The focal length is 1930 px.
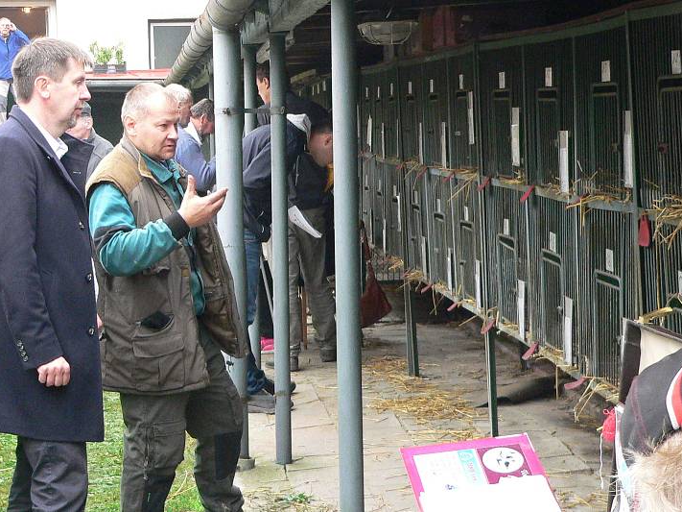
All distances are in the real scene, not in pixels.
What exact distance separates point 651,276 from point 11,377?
7.69ft

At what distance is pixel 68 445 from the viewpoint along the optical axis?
6.67 metres

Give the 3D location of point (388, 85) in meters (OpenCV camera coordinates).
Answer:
(0.37, -1.32, 14.97)

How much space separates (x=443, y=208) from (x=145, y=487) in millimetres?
4999

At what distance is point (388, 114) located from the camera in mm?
15032

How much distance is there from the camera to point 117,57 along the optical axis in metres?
42.8

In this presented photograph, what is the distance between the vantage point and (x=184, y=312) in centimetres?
735

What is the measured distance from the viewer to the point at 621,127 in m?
7.27

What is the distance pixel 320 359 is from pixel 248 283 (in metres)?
3.02

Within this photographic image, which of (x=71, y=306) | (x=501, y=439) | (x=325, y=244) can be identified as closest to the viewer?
(x=501, y=439)

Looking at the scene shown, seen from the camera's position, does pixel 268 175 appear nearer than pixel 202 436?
No

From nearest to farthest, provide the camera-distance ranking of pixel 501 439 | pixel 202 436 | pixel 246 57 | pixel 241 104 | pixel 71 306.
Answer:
pixel 501 439, pixel 71 306, pixel 202 436, pixel 241 104, pixel 246 57

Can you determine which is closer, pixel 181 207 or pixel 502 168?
pixel 181 207

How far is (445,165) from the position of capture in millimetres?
11890

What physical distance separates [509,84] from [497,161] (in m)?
0.71

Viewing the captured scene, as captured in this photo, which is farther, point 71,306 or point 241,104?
point 241,104

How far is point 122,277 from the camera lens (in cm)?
727

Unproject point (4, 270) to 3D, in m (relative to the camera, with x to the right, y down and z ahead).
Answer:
(-1.11, 0.05, 6.36)

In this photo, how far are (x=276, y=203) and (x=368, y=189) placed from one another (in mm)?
7109

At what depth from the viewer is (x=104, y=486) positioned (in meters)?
9.92

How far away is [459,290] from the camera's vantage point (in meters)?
11.7

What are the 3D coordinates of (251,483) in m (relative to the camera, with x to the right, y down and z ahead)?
(-0.46, 1.17, 9.91)

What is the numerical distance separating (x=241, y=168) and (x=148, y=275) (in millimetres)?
2609
